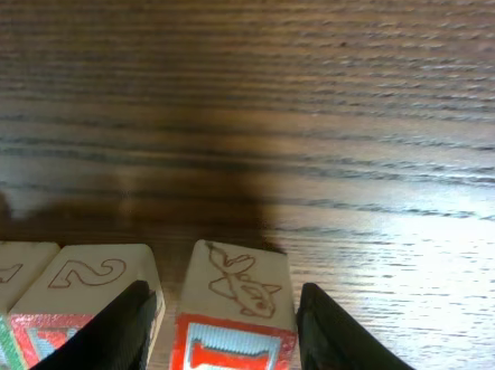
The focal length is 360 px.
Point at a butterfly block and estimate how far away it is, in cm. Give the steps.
Pixel: (237, 315)
Edges: (181, 304), (295, 319)
Span in pixels = √((295 − 181)² + (319 − 304)²) = 115 px
Physical span ≈ 2.8 cm
Depth = focal length × physical span / span in pixels = 360 × 2.8 / 115 = 8.8 cm
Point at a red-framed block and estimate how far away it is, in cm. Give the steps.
Pixel: (227, 343)
Edges: (175, 341), (291, 352)
Span in pixels = √((291 − 175)² + (352 − 341)²) = 117 px
Physical span ≈ 2.8 cm
Depth = focal length × physical span / span in pixels = 360 × 2.8 / 117 = 8.6 cm
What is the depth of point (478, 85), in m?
0.091
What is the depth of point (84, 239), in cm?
11.9
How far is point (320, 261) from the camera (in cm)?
11.4
